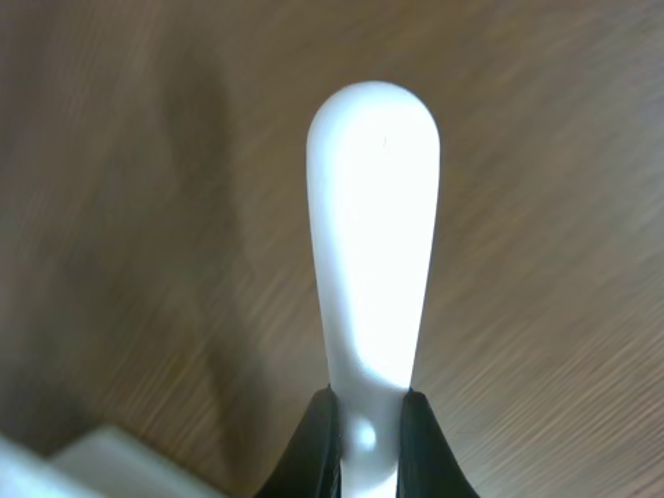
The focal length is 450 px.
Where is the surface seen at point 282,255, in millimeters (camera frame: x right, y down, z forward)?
(-19, 2, 175)

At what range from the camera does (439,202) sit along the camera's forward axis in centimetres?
15.3

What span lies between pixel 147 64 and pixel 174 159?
1.34 inches

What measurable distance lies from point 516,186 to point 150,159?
5.30 inches

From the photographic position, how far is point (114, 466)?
21.4cm

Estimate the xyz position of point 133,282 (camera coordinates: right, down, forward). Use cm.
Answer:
(-8.4, 1.4, 19.8)

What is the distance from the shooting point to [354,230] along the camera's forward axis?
0.269ft

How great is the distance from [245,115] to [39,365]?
0.17 m

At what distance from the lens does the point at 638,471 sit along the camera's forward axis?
0.17m

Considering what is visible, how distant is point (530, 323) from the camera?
0.16 metres

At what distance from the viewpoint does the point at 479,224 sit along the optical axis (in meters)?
0.15

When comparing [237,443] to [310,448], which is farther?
[237,443]

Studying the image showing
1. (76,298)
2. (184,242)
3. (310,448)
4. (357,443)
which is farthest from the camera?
(76,298)

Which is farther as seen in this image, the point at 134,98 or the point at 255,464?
the point at 255,464

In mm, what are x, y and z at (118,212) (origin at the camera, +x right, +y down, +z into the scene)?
(-86, -15, 188)

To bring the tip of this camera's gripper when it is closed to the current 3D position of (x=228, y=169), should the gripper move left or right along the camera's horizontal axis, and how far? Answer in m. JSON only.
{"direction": "left", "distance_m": 0.045}

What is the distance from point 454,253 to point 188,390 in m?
0.14

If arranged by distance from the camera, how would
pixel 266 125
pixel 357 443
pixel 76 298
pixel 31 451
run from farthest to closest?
pixel 31 451, pixel 76 298, pixel 266 125, pixel 357 443

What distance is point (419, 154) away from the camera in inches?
3.07

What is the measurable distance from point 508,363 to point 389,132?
0.12 m

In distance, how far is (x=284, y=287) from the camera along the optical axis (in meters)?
0.18

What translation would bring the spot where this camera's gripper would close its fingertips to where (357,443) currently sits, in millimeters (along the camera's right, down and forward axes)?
(-1, 8, 4)

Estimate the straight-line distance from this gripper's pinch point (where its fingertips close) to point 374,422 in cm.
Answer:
0.4

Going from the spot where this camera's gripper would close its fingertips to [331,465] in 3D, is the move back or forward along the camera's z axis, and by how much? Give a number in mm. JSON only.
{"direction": "back", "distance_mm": 24}

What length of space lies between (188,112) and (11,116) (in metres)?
0.08

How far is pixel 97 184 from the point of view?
0.608ft

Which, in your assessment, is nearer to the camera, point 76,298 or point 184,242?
point 184,242
